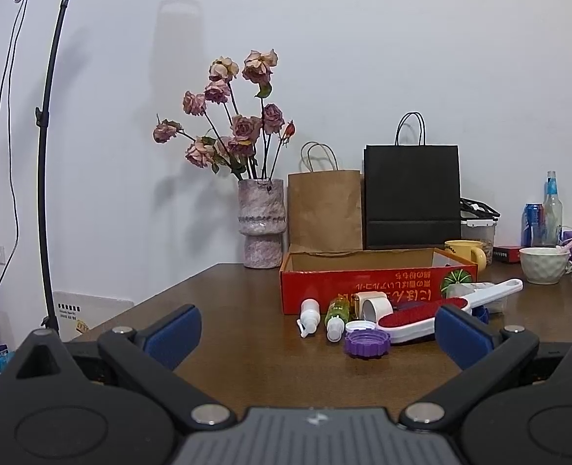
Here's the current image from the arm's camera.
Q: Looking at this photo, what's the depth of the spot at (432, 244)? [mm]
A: 885 mm
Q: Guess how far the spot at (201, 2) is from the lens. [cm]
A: 105.1 cm
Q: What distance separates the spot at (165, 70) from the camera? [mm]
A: 1090 mm
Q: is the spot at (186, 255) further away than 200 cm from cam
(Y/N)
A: N
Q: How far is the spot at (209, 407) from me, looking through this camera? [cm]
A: 6.5 cm
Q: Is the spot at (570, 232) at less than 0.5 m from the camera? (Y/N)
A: N
